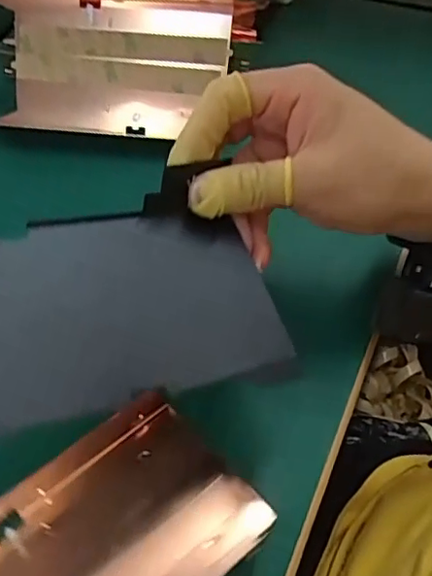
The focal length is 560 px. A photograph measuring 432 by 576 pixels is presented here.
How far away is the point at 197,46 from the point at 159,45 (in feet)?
0.08

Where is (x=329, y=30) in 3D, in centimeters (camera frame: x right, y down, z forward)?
(9.3, -21.4, 50.0)

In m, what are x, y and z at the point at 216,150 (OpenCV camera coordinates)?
(-0.001, -0.060, 0.252)

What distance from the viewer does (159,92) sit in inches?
15.40

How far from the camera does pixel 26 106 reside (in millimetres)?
396

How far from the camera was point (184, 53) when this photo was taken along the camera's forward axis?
1.258ft

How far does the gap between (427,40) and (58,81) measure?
0.30 meters

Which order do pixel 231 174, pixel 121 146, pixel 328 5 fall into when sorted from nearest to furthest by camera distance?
pixel 231 174, pixel 121 146, pixel 328 5

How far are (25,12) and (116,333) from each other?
8.75 inches

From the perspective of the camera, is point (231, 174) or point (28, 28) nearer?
point (231, 174)

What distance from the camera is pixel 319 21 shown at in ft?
1.63

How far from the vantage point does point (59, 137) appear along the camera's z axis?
37.8 centimetres

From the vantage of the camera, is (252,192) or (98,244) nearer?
(252,192)

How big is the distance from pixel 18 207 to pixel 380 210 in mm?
242

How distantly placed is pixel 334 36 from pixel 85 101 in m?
0.23

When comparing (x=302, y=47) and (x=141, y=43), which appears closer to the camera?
(x=141, y=43)

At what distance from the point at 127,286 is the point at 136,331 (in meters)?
0.04

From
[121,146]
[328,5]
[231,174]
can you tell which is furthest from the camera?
[328,5]

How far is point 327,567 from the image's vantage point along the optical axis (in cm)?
36.3

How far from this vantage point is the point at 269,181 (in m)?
0.25

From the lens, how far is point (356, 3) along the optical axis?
48.8 centimetres

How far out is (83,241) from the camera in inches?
15.26

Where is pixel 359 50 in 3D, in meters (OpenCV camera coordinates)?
(0.121, -0.201, 0.512)
